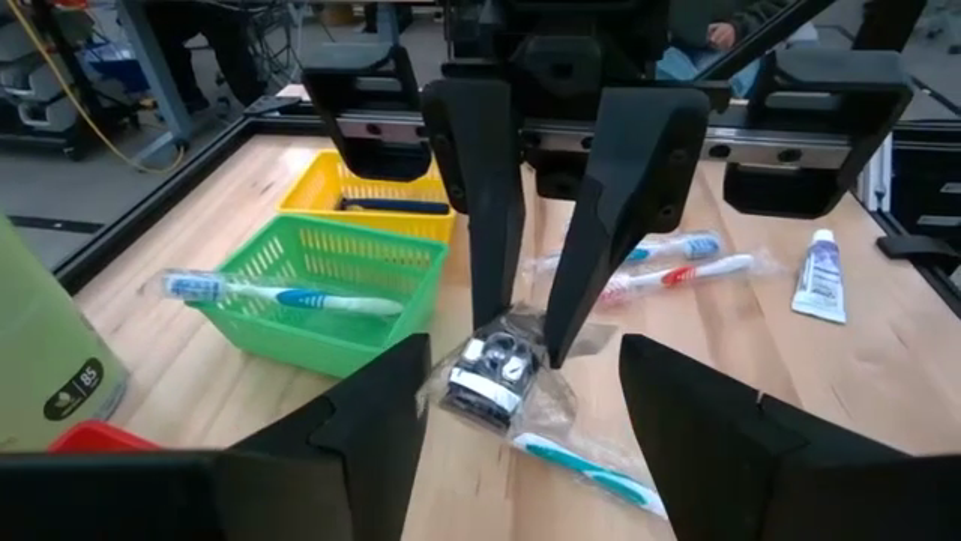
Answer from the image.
Query: If this photo were printed on thin paper and viewed from the printed side, on which side would the short white toothpaste tube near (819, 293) be: left or right?
Result: Right
Query: Suppose a hand presses on the camera-view left side of the short white toothpaste tube and shoves it sideways; will the short white toothpaste tube go away from the gripper or toward the gripper?
Result: Away from the gripper
